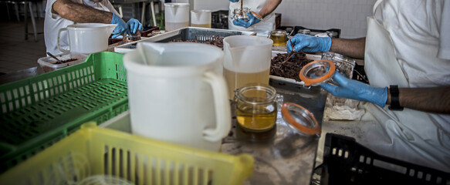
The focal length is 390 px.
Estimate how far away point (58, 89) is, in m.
0.907
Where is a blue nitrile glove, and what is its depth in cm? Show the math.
Location: (356, 90)
Endpoints: (320, 84), (387, 98)
Size in pixels = √((387 - 320)² + (98 - 84)²) = 68 px
True size ≈ 18.0 cm
Depth = focal length × true size / size in pixels = 390 × 18.0 / 68 = 103.2 cm
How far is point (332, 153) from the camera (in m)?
0.835
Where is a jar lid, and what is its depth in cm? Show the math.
Location: (300, 119)
Endpoints: (282, 105), (319, 133)
Size in pixels = √((319 - 282)² + (133 - 105)²) = 46 px
True size ≈ 10.2 cm
Depth = focal length × true size / size in pixels = 390 × 10.2 / 46 = 86.5 cm
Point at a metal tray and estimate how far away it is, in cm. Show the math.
Location: (184, 36)
Endpoints: (114, 48), (253, 31)
Size in pixels = √((253 - 114)² + (48 - 31)²) = 140 px
True size ≈ 52.4 cm
Depth = focal length × true size / size in pixels = 390 × 52.4 / 140 = 146.0 cm
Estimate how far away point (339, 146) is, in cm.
82.5
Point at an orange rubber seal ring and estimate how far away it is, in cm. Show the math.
Location: (296, 123)
Endpoints: (281, 107), (320, 133)
Size in pixels = √((320 - 281)² + (133 - 107)²) = 47 px
True size ≈ 10.0 cm
Depth = focal length × true size / size in pixels = 390 × 10.0 / 47 = 83.0 cm
